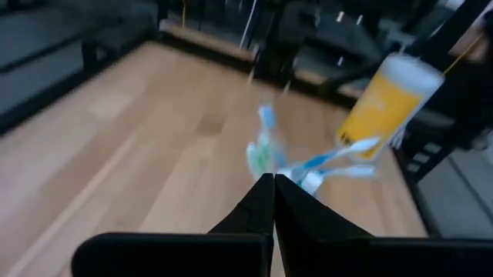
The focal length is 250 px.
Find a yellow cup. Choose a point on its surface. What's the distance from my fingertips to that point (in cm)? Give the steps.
Where the fingertips would meet: at (271, 184), depth ~ 11.0 cm
Yellow cup: at (406, 81), depth ~ 43.3 cm
Ahead = object depth - fingertip depth = 43.3 - 11.0 = 32.3 cm
Right of the fingertips ~ 26.6 cm
Down from the fingertips ~ -12.3 cm
Total distance = sqrt(ahead**2 + right**2 + down**2) = sqrt(32.3**2 + 26.6**2 + (-12.3)**2) = 43.6 cm
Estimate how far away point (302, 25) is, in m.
1.041
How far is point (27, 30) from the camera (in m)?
2.093
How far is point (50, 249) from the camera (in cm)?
27.3
